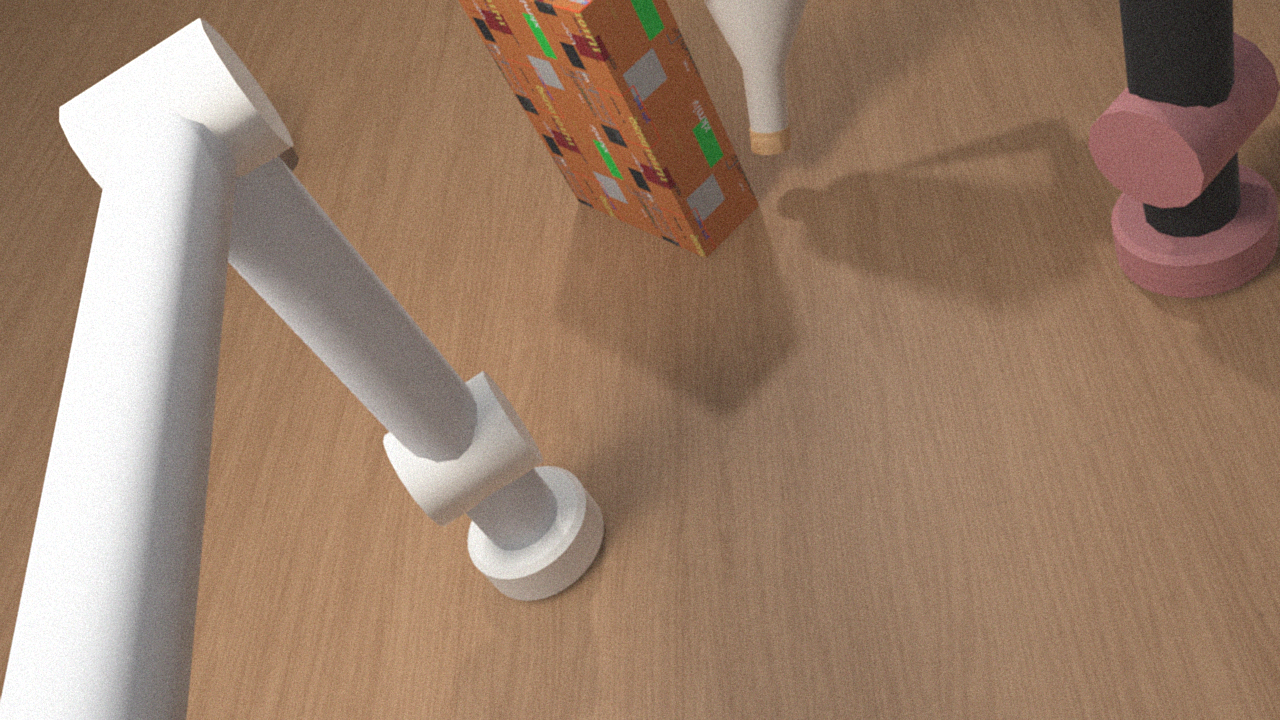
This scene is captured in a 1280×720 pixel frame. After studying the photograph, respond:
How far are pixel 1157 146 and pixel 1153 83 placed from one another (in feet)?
0.11

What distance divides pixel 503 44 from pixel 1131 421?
20.10 inches

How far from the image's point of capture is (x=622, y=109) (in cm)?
79.1

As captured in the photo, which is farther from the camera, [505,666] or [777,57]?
[777,57]

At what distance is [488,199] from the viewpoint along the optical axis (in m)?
1.06

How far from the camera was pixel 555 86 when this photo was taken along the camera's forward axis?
84.7 centimetres

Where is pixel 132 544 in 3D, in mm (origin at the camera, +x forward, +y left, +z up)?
(344, 151, -55)

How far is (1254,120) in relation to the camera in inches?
24.28

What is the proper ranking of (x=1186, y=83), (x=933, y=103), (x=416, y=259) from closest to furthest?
(x=1186, y=83) < (x=933, y=103) < (x=416, y=259)

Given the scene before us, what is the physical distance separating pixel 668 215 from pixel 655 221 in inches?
1.19

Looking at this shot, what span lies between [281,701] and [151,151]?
44.0 centimetres

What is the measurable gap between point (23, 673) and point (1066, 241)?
2.104 feet

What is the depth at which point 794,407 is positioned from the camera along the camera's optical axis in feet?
2.46

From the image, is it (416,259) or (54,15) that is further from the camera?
(54,15)

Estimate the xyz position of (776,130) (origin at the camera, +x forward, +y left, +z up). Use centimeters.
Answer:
(85.2, -10.1, 16.9)

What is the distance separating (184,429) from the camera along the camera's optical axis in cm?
38.2

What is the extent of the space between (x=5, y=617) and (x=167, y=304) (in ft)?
2.25

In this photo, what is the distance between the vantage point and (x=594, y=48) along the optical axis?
0.75m

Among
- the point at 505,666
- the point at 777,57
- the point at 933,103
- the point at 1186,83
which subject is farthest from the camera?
the point at 933,103

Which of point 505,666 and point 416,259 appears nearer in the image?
point 505,666

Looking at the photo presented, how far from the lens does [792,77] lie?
3.250ft

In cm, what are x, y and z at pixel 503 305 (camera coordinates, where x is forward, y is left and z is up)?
(94.8, 11.2, 4.5)

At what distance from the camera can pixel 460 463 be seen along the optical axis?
65.4 cm
